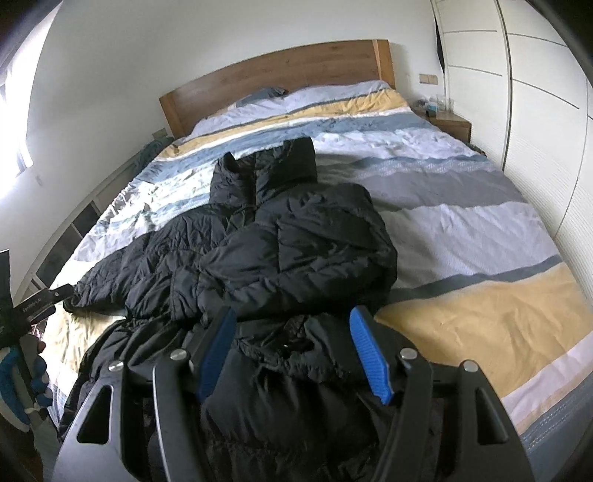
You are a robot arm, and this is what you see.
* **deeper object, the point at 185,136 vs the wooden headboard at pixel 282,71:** point at 185,136
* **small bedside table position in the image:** 450,124
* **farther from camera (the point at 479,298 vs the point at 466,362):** point at 479,298
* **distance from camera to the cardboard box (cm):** not in this picture
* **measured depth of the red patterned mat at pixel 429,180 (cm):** not in the image
